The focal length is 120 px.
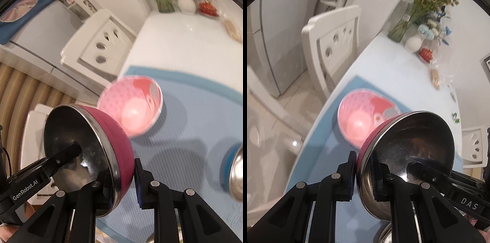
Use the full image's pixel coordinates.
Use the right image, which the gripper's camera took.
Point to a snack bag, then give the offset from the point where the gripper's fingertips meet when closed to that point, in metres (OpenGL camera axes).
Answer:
(435, 76), offset (0.403, 0.299, -0.419)

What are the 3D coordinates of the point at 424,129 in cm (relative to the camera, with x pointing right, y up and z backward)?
(7.7, -1.0, -14.6)

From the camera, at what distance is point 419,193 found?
0.06 m

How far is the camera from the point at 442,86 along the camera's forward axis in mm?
557

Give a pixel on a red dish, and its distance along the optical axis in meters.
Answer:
(426, 53), 0.561 meters

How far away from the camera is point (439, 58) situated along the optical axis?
1.931 feet

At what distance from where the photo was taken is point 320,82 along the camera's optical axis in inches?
12.70

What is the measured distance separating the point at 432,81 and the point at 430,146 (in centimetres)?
55.5

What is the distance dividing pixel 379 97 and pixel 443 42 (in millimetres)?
681

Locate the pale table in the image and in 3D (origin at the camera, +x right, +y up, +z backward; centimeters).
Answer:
(394,67), at (11.2, 23.2, -44.8)

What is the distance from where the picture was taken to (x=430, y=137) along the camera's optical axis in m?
0.15

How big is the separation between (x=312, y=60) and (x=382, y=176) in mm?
303

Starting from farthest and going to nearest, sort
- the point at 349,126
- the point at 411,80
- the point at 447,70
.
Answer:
the point at 447,70, the point at 411,80, the point at 349,126

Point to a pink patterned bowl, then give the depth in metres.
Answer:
(362,119), 0.292 metres

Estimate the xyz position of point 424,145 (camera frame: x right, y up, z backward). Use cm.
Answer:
(8.2, -3.5, -15.2)

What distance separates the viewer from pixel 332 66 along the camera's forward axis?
36.6cm

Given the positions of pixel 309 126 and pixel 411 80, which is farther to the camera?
pixel 309 126

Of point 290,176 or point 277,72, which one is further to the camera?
point 277,72

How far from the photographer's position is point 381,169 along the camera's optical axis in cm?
9.0

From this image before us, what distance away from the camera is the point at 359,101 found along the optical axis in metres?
0.28

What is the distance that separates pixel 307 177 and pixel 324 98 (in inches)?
10.92
